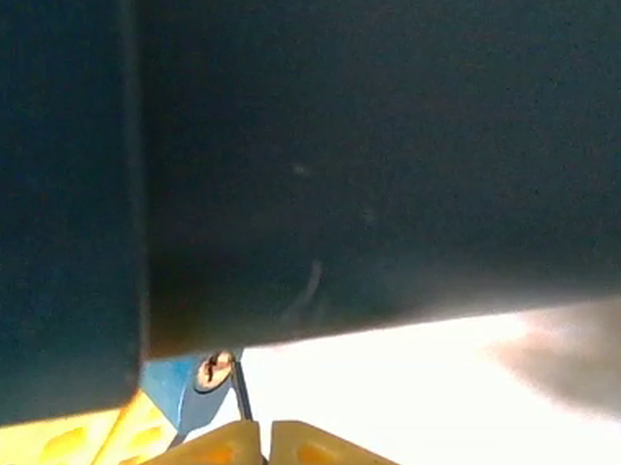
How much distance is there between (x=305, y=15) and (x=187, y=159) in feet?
0.047

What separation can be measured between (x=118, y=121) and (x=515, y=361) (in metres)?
0.085

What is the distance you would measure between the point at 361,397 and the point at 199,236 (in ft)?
0.395

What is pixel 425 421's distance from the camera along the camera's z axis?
13.6 centimetres

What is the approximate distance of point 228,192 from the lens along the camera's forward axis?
50 millimetres

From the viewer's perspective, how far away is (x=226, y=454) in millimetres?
81

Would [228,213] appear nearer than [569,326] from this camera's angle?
Yes

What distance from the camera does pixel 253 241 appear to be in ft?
0.171

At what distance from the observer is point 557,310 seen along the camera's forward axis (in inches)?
3.90

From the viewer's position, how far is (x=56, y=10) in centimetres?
4.1

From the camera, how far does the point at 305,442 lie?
0.274ft

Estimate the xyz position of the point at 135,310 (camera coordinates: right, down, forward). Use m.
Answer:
(-0.014, 0.006, 0.049)

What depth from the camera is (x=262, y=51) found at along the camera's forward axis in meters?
0.049

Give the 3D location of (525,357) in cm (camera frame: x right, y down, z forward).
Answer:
(3.4, 2.0, 10.7)

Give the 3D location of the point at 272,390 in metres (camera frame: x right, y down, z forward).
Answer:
(-0.013, 0.054, 0.223)

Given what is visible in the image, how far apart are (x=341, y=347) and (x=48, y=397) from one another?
4.85 inches

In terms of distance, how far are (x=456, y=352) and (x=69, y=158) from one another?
0.095m

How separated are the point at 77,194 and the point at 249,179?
0.043 feet

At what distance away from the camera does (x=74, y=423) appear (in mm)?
113

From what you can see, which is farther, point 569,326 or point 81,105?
point 569,326
